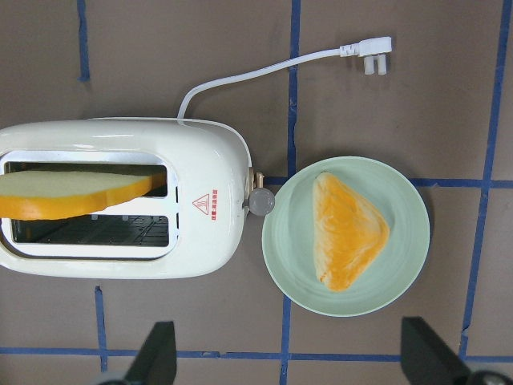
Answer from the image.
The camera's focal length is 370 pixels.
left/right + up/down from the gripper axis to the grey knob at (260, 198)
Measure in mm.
10 millimeters left, 35 millimeters up
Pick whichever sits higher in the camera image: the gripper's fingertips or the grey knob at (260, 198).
the grey knob at (260, 198)
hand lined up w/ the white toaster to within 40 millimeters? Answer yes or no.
no
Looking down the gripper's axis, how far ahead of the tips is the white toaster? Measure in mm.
142 millimeters
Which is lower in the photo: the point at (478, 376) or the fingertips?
the point at (478, 376)
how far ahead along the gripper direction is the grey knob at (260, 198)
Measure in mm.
160 millimeters
